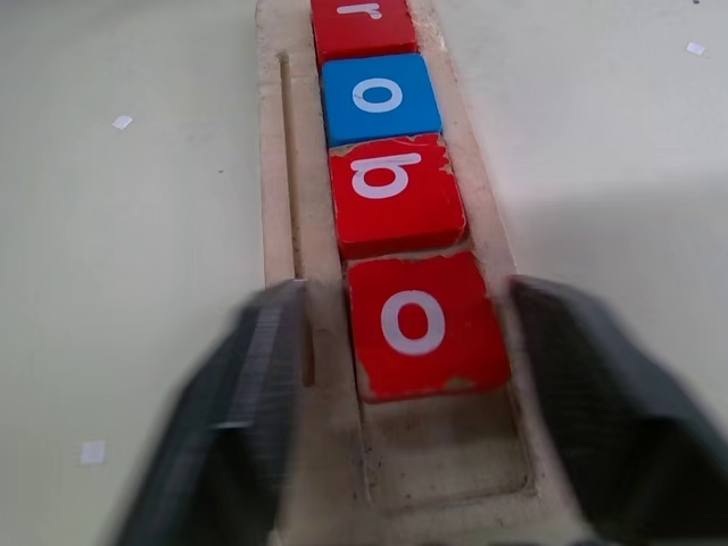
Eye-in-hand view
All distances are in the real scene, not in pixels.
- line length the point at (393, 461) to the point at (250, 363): 0.037 metres.
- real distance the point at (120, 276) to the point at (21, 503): 0.053 metres.
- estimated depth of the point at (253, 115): 0.139 metres.
